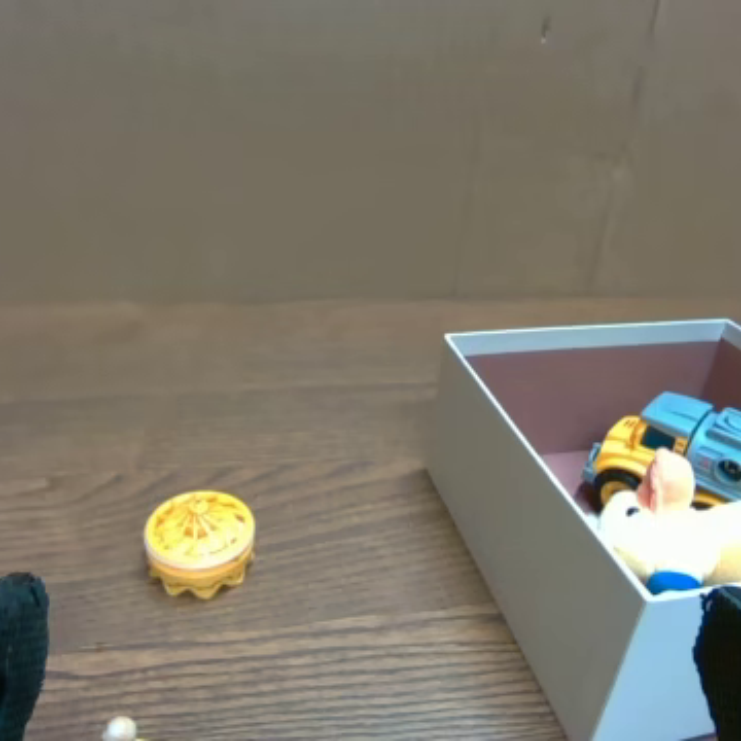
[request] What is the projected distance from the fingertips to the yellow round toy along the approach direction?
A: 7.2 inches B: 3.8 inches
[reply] A
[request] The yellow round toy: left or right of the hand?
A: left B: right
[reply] A
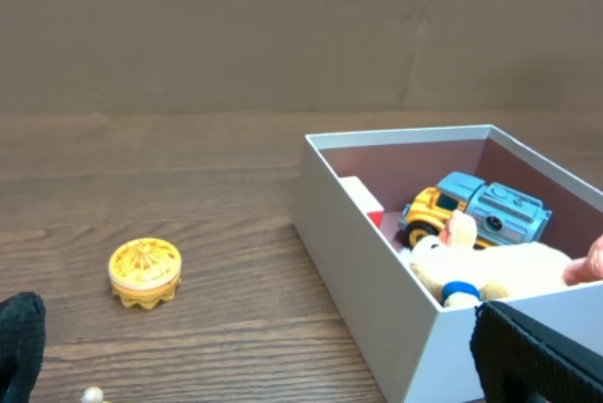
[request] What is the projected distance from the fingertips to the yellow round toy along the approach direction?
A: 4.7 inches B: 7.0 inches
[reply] B
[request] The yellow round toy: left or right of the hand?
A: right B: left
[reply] B
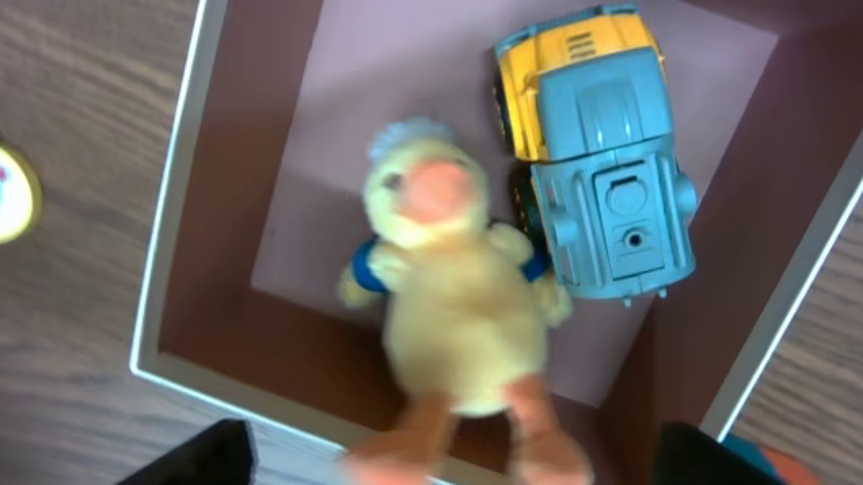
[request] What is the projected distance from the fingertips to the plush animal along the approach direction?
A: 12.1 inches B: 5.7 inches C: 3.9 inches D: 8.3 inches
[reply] C
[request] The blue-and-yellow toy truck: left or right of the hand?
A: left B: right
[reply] B
